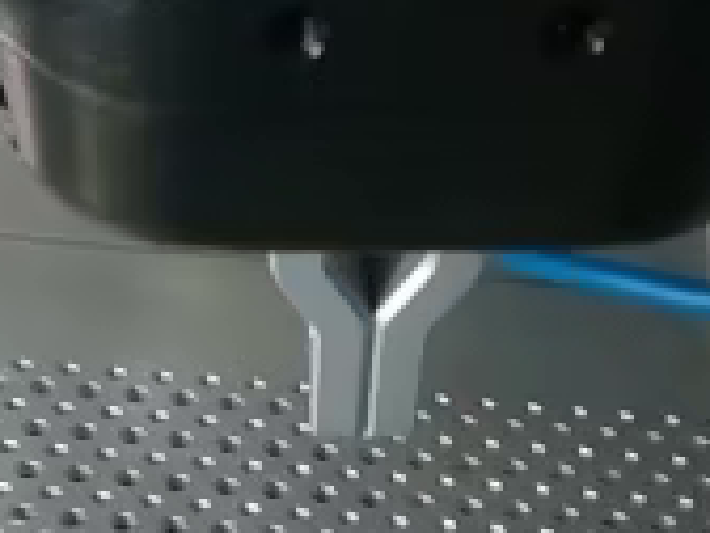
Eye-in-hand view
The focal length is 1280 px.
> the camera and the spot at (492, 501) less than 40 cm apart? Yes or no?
no
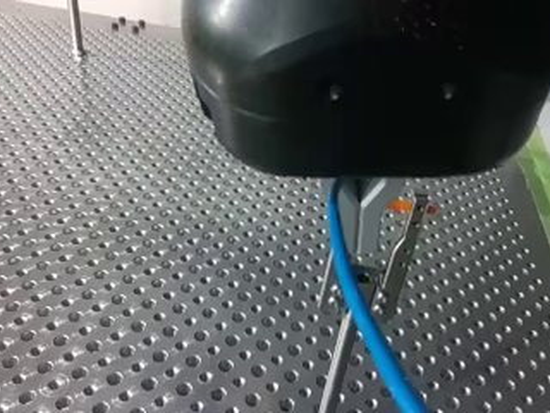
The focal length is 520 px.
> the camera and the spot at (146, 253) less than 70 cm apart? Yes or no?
yes
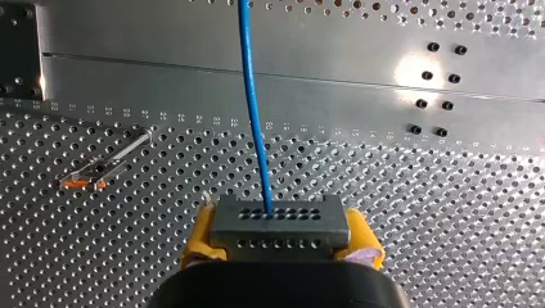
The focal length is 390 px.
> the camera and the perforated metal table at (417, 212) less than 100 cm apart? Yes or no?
yes
